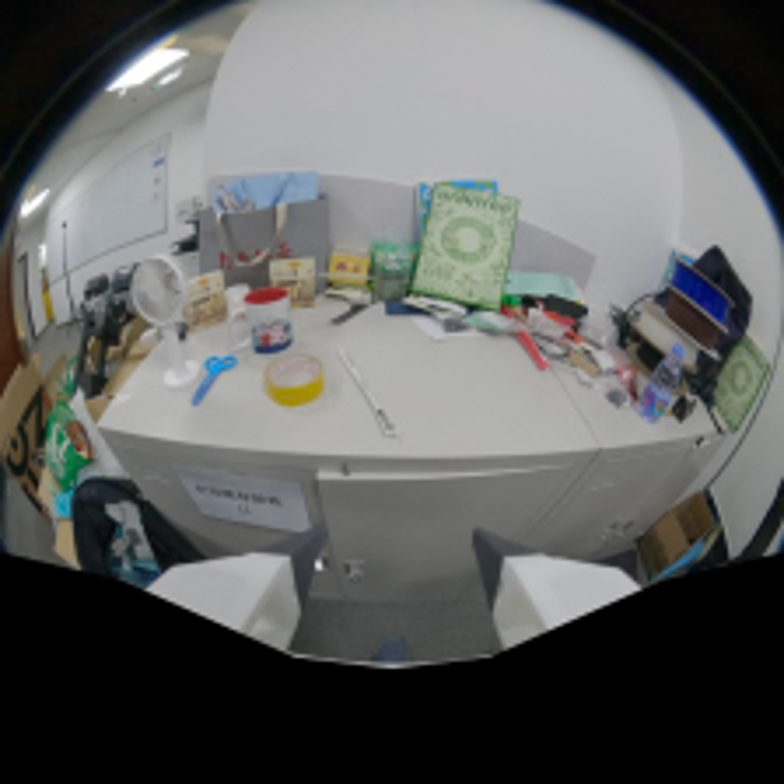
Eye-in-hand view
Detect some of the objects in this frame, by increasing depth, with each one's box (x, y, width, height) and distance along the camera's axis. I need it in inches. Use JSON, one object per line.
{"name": "white desk fan", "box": [130, 256, 70, 132], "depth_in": 12.5}
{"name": "yellow tape roll", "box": [266, 354, 60, 52], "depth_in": 17.6}
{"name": "blue scissors", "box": [192, 357, 46, 49], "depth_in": 17.6}
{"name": "red and white mug", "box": [245, 287, 49, 67], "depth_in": 17.8}
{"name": "cardboard box", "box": [182, 270, 46, 62], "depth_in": 21.1}
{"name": "gray paper bag", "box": [200, 196, 132, 98], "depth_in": 22.3}
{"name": "cardboard box", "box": [270, 256, 45, 52], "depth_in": 23.3}
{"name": "yellow box", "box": [329, 248, 42, 39], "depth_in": 26.6}

